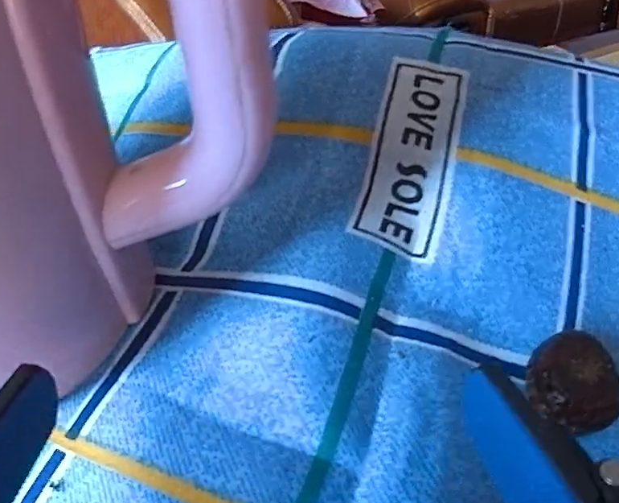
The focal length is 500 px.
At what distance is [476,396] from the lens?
0.352 feet

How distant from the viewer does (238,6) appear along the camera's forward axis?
104 millimetres

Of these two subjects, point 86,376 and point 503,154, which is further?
point 503,154

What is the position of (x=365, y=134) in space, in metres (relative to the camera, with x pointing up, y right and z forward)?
(0.050, 0.025, 0.209)

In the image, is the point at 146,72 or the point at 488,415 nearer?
the point at 488,415

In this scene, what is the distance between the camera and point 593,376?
0.445ft

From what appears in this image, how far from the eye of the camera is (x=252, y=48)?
11.3 centimetres

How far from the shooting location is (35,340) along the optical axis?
138 mm

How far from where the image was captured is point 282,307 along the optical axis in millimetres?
170

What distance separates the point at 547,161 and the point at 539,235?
0.036 meters

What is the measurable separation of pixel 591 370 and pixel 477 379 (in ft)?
0.198

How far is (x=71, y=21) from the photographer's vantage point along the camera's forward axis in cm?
11.5

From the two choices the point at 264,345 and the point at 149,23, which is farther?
the point at 149,23

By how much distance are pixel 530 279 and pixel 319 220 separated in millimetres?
87

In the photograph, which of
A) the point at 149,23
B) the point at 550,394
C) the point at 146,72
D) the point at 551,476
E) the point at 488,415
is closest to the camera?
the point at 551,476

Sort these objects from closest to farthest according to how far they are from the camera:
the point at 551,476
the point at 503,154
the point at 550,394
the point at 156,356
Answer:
the point at 551,476, the point at 550,394, the point at 156,356, the point at 503,154

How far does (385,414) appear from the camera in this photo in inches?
5.72

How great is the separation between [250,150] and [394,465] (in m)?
0.099

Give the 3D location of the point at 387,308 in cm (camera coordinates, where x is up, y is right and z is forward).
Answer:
(-2.0, 2.8, 17.4)

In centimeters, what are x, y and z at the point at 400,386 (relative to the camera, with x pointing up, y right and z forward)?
(-4.3, 3.0, 15.2)

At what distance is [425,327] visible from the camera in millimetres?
171

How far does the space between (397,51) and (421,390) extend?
0.520ft

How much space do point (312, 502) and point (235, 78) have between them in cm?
11.6
